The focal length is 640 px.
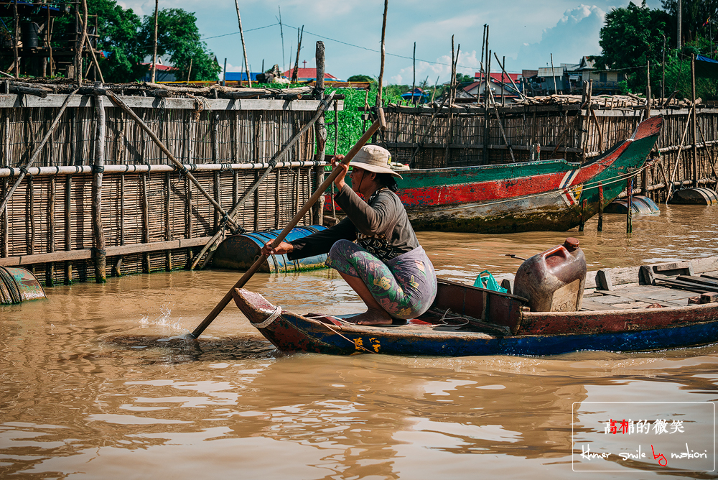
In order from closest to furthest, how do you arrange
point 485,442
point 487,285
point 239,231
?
1. point 485,442
2. point 487,285
3. point 239,231

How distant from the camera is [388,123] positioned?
693 inches

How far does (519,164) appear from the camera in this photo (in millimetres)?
12453

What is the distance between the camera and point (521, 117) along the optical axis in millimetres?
15977

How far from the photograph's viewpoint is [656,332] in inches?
207

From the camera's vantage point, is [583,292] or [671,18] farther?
[671,18]

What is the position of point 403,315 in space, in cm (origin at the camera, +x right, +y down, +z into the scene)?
(34, 58, 497)

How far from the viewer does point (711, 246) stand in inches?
431

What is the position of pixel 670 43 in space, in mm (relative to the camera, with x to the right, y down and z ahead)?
(19395, -12237, 39906)

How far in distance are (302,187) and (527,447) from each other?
7.05 m

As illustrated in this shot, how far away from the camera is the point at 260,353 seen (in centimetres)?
504

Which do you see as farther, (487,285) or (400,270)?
(487,285)

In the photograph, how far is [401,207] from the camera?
479 centimetres

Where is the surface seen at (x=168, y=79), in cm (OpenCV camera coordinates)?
(-1423, -1198, 4781)

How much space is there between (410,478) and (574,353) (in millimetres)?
2613

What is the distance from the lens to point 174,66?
137 feet

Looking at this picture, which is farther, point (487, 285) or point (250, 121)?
point (250, 121)

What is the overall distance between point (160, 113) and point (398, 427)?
615 cm

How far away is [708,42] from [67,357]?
134 feet

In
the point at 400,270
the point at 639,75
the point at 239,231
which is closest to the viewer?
the point at 400,270

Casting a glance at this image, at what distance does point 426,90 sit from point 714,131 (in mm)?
47249

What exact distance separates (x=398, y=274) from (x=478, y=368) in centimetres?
90

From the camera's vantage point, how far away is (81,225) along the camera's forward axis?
7.72 meters
